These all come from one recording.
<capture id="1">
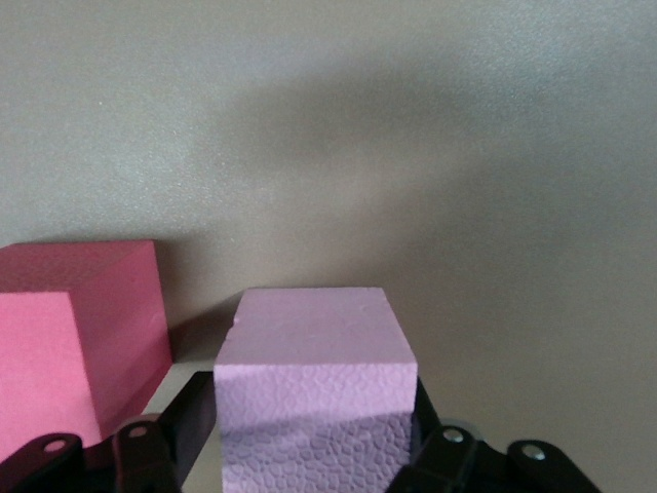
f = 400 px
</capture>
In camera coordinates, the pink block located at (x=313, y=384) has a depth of 5 in.
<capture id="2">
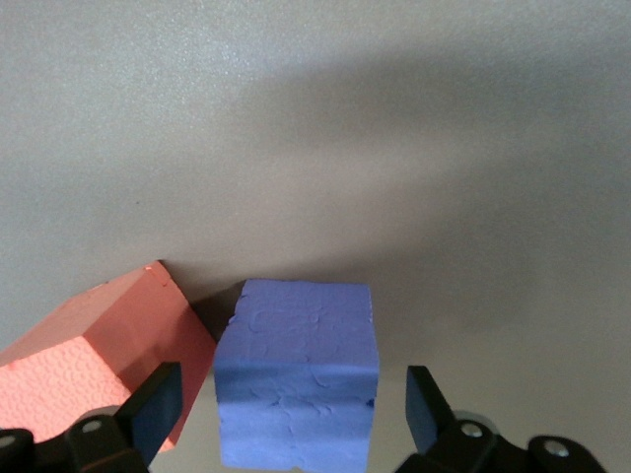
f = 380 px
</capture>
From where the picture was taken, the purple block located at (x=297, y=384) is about 5 in away.
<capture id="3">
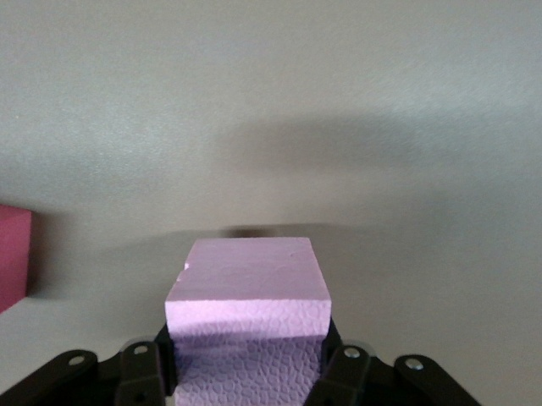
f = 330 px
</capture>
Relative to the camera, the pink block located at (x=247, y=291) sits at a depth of 5 in.
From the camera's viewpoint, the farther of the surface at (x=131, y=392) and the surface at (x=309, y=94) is the surface at (x=309, y=94).
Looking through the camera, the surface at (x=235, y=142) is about 8 in away.
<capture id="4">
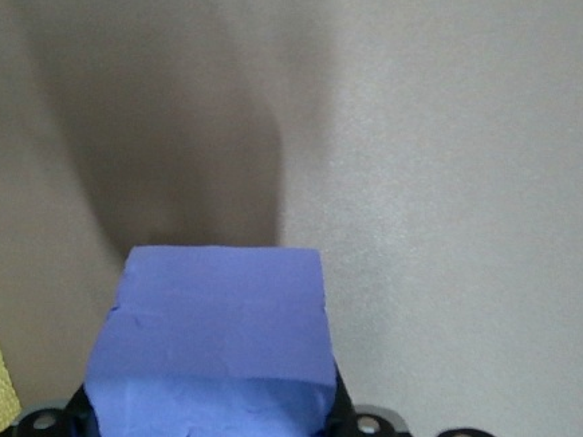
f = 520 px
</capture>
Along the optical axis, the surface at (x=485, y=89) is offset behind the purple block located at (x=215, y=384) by 3 in.
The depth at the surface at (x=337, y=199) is 8 in.
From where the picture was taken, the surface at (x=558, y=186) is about 8 in away.
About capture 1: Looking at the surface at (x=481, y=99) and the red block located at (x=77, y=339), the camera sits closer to the red block located at (x=77, y=339).
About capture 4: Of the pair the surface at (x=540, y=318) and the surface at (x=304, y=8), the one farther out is the surface at (x=540, y=318).
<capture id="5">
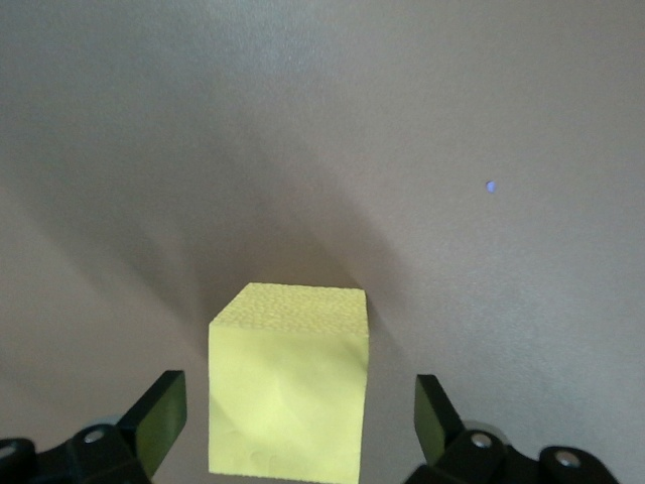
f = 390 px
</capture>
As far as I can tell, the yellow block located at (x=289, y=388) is 6 in from the camera.
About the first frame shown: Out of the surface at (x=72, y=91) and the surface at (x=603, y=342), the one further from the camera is the surface at (x=603, y=342).
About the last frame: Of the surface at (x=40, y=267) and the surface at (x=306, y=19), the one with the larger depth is the surface at (x=40, y=267).
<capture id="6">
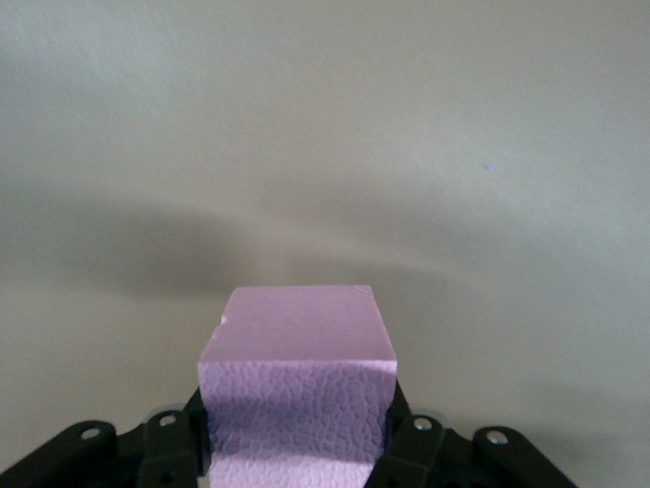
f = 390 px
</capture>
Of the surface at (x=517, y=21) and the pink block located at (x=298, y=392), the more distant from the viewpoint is the surface at (x=517, y=21).
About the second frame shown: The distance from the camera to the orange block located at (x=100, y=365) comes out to 5 in.
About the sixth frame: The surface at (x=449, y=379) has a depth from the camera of 14 in.
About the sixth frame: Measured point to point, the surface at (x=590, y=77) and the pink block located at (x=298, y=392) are 13 in apart.
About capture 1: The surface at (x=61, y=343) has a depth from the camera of 5 in.
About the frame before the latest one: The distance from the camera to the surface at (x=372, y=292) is 8 in.
